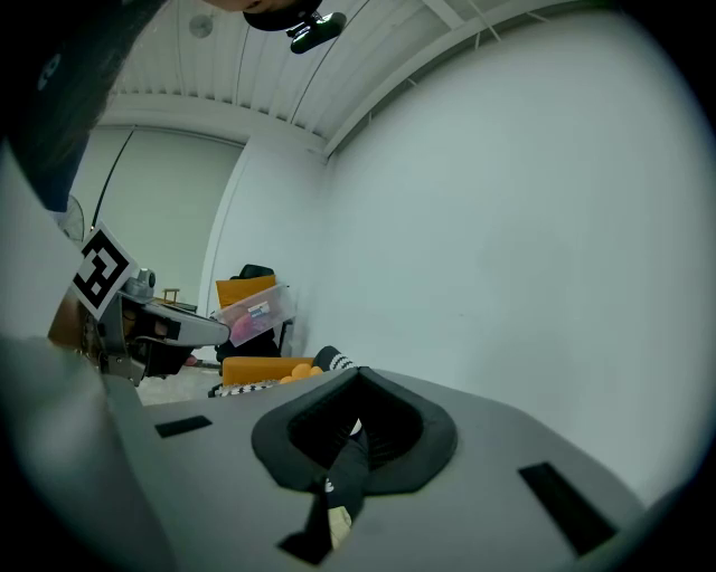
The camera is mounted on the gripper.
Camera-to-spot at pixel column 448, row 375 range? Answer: about 47.6 cm
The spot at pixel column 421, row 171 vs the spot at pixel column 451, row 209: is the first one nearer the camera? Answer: no
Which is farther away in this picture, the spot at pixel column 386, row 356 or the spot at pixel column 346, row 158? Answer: the spot at pixel column 346, row 158
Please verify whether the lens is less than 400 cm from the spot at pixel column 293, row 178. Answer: yes
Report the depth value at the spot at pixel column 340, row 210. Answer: about 141.4 cm
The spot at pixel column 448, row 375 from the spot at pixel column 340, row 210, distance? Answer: about 141.0 cm
